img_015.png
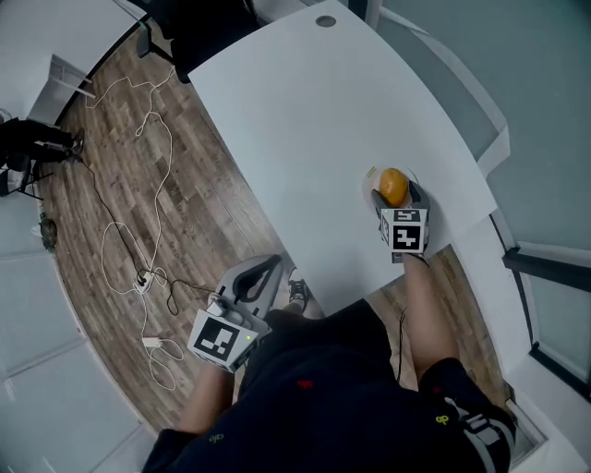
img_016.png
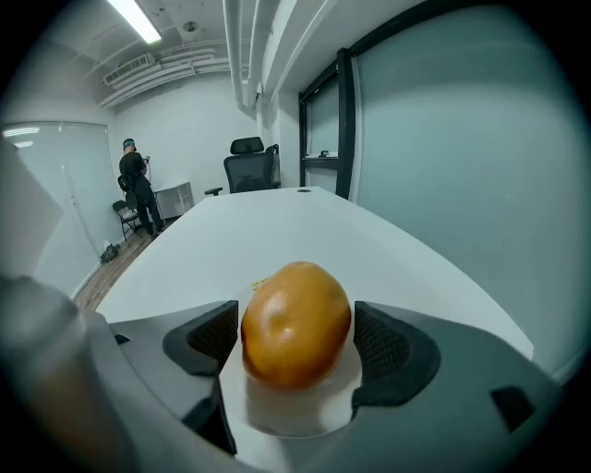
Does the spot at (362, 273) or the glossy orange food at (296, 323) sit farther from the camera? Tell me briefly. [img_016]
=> The spot at (362, 273).
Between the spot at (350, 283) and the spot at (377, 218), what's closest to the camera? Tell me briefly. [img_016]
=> Should be the spot at (350, 283).
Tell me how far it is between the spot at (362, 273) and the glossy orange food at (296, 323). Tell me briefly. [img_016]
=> Best guess: 6.0 inches.
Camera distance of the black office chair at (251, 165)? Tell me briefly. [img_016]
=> Estimated at 52.1 inches.
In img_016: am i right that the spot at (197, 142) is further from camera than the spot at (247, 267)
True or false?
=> True.
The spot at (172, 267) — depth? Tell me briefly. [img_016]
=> Around 7.8 inches.
